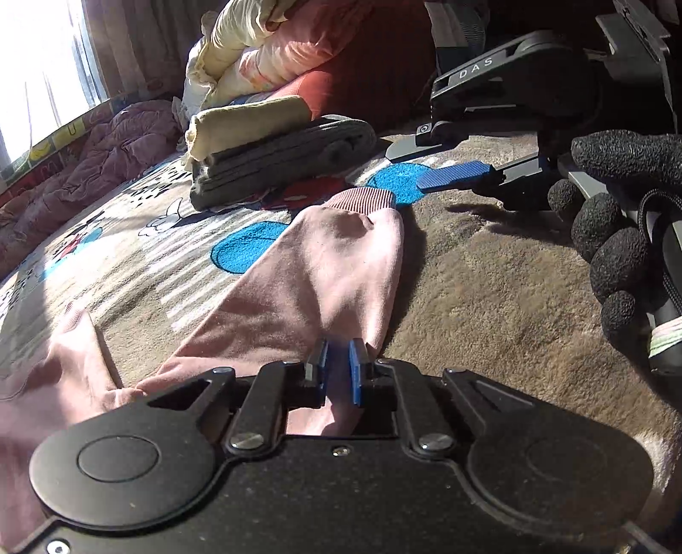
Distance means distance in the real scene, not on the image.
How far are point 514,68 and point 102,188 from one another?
4.514ft

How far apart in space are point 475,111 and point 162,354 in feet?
0.740

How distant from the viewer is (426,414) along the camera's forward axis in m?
0.069

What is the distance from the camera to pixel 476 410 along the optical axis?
6.9 centimetres

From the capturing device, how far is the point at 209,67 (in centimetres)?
66.7

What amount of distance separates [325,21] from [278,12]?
0.324ft

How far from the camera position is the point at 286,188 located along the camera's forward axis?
1.170 feet

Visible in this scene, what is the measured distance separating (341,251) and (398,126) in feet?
1.240

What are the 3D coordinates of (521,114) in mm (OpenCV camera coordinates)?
(84, -75, 119)

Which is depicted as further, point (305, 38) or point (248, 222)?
point (305, 38)

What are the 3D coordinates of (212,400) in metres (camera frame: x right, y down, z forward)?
(-0.034, 0.033, 0.073)

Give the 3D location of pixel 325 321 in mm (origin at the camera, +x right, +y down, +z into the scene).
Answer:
(-9, 23, 157)

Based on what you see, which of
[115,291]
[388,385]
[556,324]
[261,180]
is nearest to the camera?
[388,385]

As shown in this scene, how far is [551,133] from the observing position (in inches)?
4.68

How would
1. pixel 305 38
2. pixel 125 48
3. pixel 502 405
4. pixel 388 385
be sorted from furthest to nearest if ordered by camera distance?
1. pixel 125 48
2. pixel 305 38
3. pixel 388 385
4. pixel 502 405

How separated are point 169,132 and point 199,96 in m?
0.411

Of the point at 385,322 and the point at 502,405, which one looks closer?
the point at 502,405

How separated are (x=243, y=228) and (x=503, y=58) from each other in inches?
10.08

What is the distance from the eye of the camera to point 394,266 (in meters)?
0.169

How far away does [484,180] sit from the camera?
0.178 metres

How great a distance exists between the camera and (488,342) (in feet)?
0.422

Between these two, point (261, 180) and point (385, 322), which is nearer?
point (385, 322)

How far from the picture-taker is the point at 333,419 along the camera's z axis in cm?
11.1
